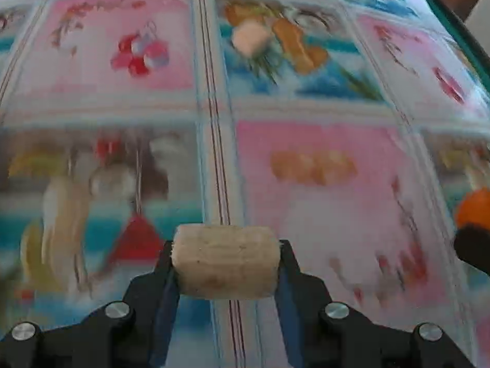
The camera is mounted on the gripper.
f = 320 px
Question: For a vector drawn from the beige roll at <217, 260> to the orange at <484, 207> in image coordinates, does its horizontal component point right or left?
Answer: right

Question: Explaining to a person looking back at the camera: is the orange at <484, 207> on their right or left relative to the beige roll?
Answer: left

